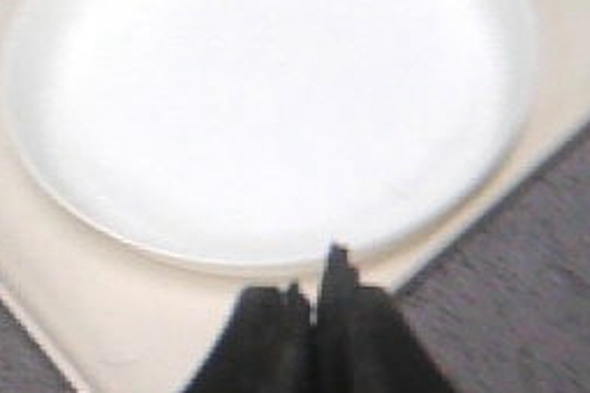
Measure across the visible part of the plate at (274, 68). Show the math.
Physical size ≈ 18.2 cm
Opposite edges: (3, 72), (533, 72)
Apparent size = 533 - 3 = 530 px
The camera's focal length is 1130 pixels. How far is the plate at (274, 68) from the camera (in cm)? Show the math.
Depth = focal length × physical size / apparent size = 1130 × 18.2 / 530 = 38.8 cm
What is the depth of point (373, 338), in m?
0.105
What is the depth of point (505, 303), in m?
0.342
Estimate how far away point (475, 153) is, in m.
0.371
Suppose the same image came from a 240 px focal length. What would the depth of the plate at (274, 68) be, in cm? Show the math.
Depth = focal length × physical size / apparent size = 240 × 18.2 / 530 = 8.2 cm
